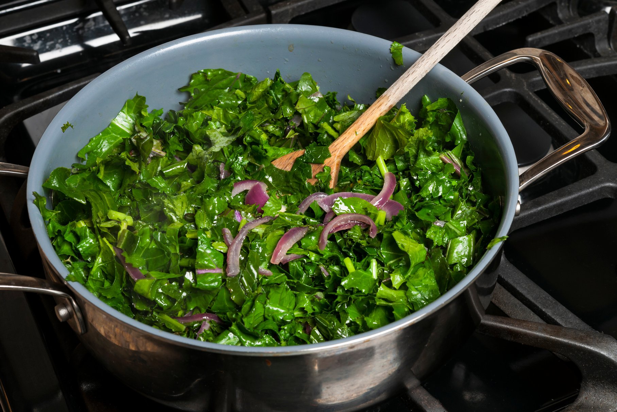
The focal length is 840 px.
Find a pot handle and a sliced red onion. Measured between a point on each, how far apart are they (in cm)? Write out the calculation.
Pot handle: at (566, 97), depth ~ 48.1 cm
Sliced red onion: at (387, 207), depth ~ 49.8 cm
Gap in the image plane ~ 11.8 cm
Depth gap = 49.8 - 48.1 = 1.7 cm
Distance = sqrt(gap in the image plane**2 + depth gap**2) = sqrt(11.8**2 + 1.7**2) = 11.9 cm
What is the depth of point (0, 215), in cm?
52.8
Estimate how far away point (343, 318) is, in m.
0.452
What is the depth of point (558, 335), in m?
0.441
